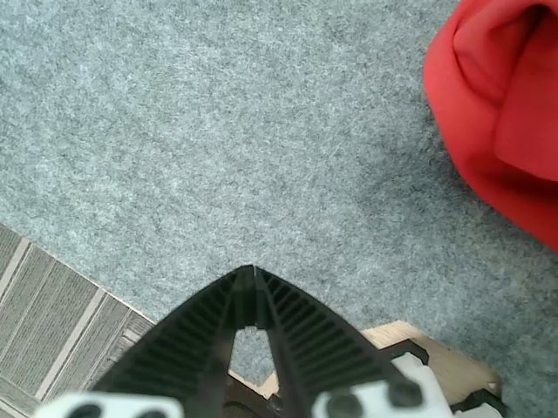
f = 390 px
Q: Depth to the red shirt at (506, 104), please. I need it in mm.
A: 166 mm
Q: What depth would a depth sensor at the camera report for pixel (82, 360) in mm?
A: 1051 mm
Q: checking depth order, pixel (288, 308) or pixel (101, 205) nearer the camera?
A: Pixel (288, 308)
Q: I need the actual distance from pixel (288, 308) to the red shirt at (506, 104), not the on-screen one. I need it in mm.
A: 132 mm
